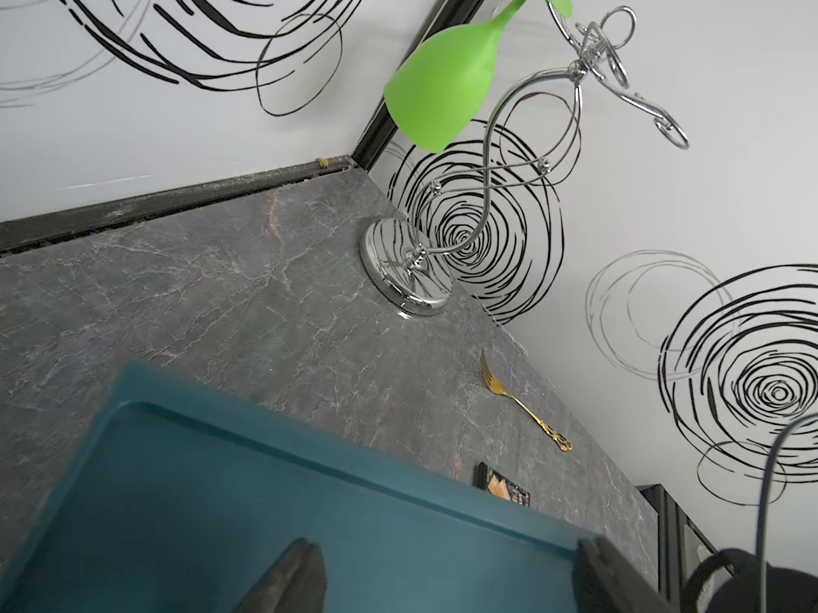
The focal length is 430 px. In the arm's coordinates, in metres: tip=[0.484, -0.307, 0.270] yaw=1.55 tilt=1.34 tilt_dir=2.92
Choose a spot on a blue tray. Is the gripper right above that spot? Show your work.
Blue tray: pixel (459, 578)
Where the gripper would land: (358, 598)
Error right in the image ≈ 0.037 m
Error up in the image ≈ 0.012 m
Image right, in the arm's axes = (cos(yaw), sin(yaw)) = (cos(1.55), sin(1.55)) = (0.021, 1.000)
Image up, in the arm's axes = (-sin(yaw), cos(yaw)) = (-1.000, 0.021)
Move = error right * image right + error up * image up = 0.037 * (0.021, 1.000) + 0.012 * (-1.000, 0.021) = (-0.011, 0.037) m
New position = tip + move = (0.484, -0.307) + (-0.011, 0.037) = (0.473, -0.270) m
Distance to move = sqrt((-0.011)^2 + 0.037^2) = 0.039 m
Lined up (within 0.02 m)? 0.039 >= 0.02, so no
